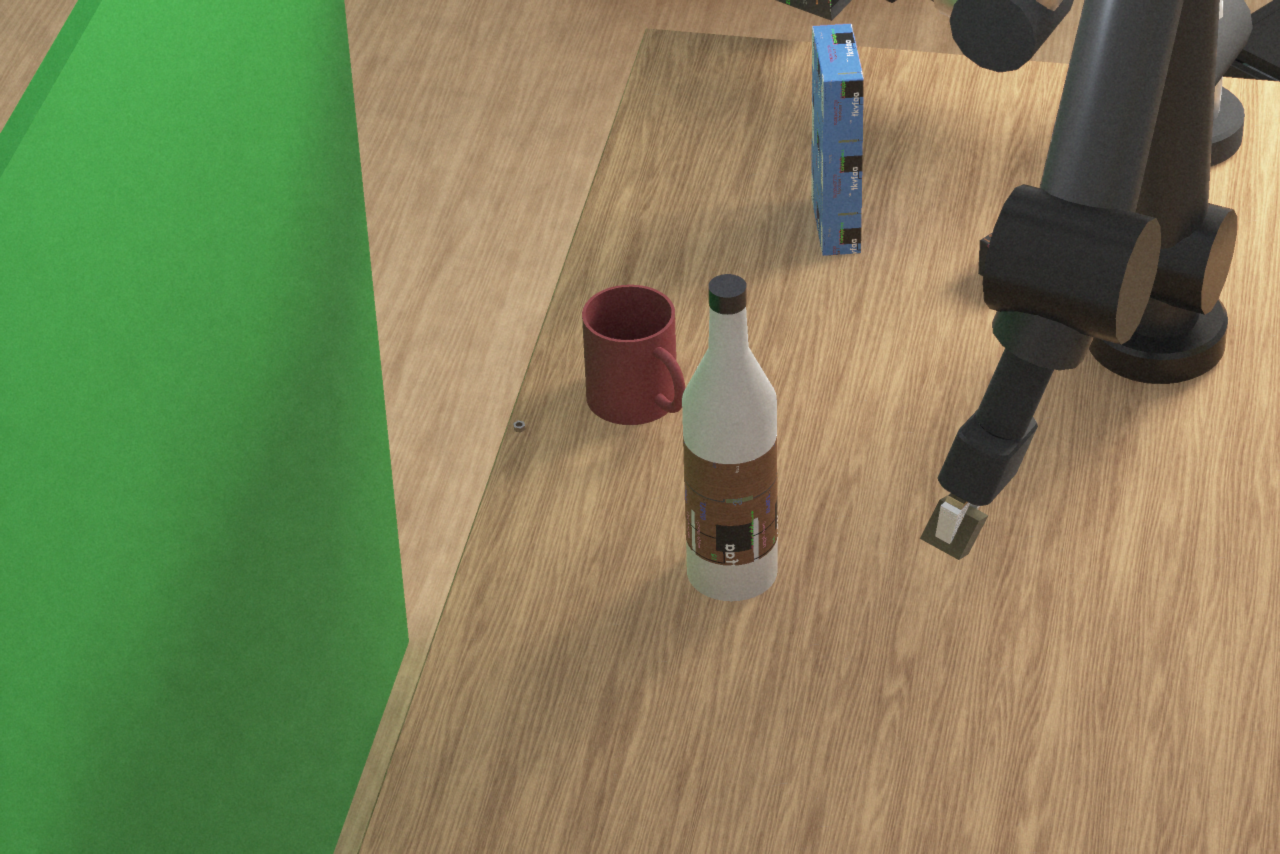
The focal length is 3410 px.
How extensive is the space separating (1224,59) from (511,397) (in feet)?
4.953

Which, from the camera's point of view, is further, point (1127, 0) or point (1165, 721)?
point (1165, 721)

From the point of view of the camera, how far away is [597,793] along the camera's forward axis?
8.733ft

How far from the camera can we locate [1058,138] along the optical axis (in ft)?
8.259

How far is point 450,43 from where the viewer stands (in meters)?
5.142

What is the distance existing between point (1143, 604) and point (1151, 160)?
38.0 centimetres

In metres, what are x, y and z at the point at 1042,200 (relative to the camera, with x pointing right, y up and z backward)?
(0.293, 0.165, -2.481)

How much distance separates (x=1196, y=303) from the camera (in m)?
2.963

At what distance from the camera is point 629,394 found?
2.980 metres

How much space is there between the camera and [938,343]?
3.078 metres

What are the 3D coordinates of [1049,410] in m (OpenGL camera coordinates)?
(0.361, 0.015, -3.001)

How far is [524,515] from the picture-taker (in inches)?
114.77

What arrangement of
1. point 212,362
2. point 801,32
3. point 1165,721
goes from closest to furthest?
point 1165,721 → point 212,362 → point 801,32

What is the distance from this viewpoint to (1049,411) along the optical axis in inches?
118.12

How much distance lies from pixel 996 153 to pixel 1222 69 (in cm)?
23.5

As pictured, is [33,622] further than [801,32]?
No

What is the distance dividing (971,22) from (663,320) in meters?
0.461
